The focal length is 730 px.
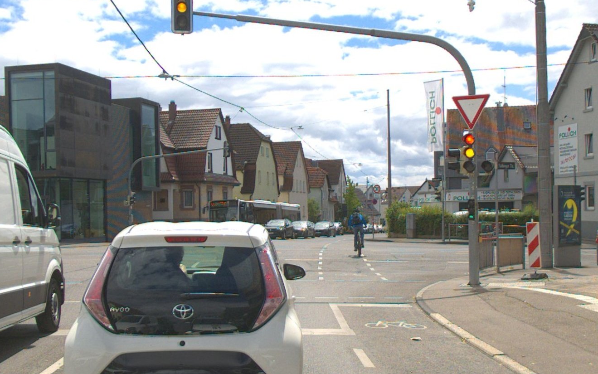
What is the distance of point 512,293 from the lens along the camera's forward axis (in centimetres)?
1342

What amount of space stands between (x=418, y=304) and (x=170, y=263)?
820 centimetres

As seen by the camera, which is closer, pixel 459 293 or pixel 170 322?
pixel 170 322

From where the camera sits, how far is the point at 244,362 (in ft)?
15.4

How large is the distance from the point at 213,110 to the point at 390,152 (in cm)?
1721

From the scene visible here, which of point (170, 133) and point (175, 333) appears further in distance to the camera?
point (170, 133)

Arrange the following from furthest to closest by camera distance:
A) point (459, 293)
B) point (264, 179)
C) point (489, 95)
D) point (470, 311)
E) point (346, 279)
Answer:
point (264, 179) → point (346, 279) → point (489, 95) → point (459, 293) → point (470, 311)

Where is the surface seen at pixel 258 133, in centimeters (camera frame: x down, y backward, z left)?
(-550, -7977, 439)

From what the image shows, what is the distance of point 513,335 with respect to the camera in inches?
369

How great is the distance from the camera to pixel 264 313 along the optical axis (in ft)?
15.7

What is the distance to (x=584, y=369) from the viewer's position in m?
7.38

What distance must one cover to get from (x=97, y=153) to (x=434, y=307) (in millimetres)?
36372

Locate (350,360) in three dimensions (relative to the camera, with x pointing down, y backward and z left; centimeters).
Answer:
(176, -776, -55)

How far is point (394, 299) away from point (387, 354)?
579 centimetres

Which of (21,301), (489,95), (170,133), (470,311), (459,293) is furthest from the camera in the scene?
(170,133)

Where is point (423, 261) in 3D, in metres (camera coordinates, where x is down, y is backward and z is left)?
(2.58, -26.65, -4.55)

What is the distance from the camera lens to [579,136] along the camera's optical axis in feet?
157

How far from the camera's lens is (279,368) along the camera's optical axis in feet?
15.5

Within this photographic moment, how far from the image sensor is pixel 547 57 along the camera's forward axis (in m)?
23.5

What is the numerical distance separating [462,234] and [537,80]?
74.1 ft

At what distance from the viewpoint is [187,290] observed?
4.77m

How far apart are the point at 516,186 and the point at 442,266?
33.6 meters

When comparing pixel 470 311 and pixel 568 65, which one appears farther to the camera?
pixel 568 65
